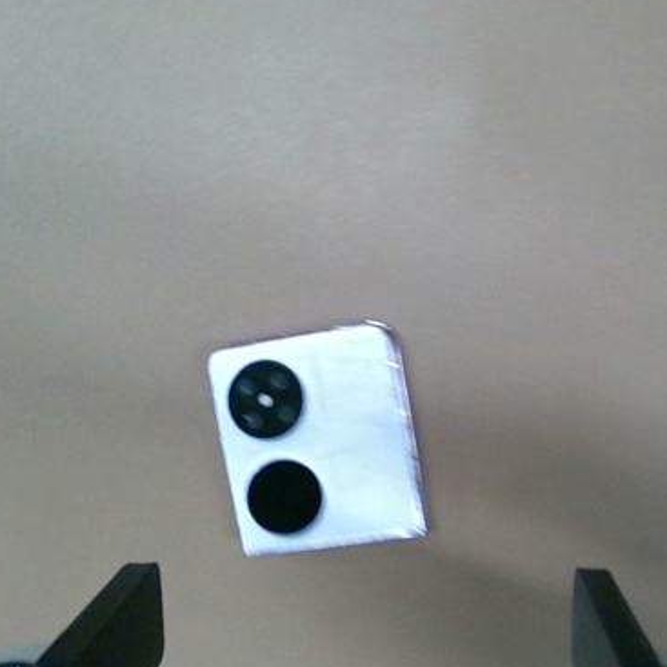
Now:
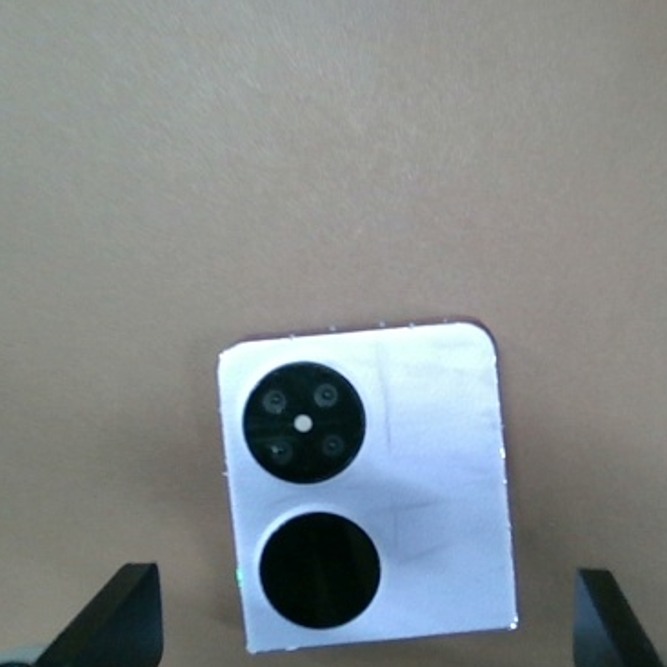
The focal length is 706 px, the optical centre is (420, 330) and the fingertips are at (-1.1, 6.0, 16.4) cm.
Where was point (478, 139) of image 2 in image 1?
[377, 196]
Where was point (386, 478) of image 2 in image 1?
[322, 434]
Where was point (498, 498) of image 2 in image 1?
[398, 444]
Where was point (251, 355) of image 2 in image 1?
[229, 357]
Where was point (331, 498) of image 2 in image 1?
[289, 450]
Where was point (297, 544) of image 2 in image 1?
[270, 481]
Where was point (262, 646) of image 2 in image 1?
[254, 550]
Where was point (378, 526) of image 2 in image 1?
[320, 466]
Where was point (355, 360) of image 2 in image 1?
[296, 356]
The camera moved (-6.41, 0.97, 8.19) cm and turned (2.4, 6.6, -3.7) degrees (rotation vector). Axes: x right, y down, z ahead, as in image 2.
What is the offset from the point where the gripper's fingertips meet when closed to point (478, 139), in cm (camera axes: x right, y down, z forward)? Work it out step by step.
Match in image 1: (377, 196)
Lens distortion: small
With the camera's turn undone = (377, 196) rotated by (-2.4, -6.6, 3.7) degrees = (303, 220)
Disparity in x = 303 - 478 = -175 px
Pixels from centre = 303 - 420 = -117 px
Depth = (focal length * move right - pixels from centre * move ahead) / disparity = (706 * (-6.41) - (-117) * 8.19) / (-175) = (-4525.46 - (-958.23)) / (-175) = -3567.23 / (-175) = 20.4 cm
Right of the camera = (x - centre x) * depth / focal length = (478 - 420) * 20.4 / 706 = 1.7 cm
Down from the camera = (y - centre y) * depth / focal length = (139 - 330) * 20.4 / 706 = -5.5 cm
Offset = (right, down, depth) - fingertips = (1.7, -5.5, 20.4) - (-1.1, 6.0, 16.4) = (2.8, -11.5, 4.0) cm
Between the fingers? no
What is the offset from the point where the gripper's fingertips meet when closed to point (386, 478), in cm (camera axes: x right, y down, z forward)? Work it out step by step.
Match in image 1: (322, 434)
Lens distortion: small
With the camera's turn undone = (322, 434) rotated by (-2.4, -6.6, 3.7) degrees = (229, 458)
Disparity in x = 229 - 386 = -157 px
Pixels from centre = 229 - 420 = -191 px
Depth = (focal length * move right - pixels from centre * move ahead) / disparity = (706 * (-6.41) - (-191) * 8.19) / (-157) = (-4525.46 - (-1564.29)) / (-157) = -2961.17 / (-157) = 18.9 cm
Right of the camera = (x - centre x) * depth / focal length = (386 - 420) * 18.9 / 706 = -0.9 cm
Down from the camera = (y - centre y) * depth / focal length = (478 - 330) * 18.9 / 706 = 4.0 cm
Offset = (right, down, depth) - fingertips = (-0.9, 4.0, 18.9) - (-1.1, 6.0, 16.4) = (0.2, -2.0, 2.5) cm
Between the fingers? no
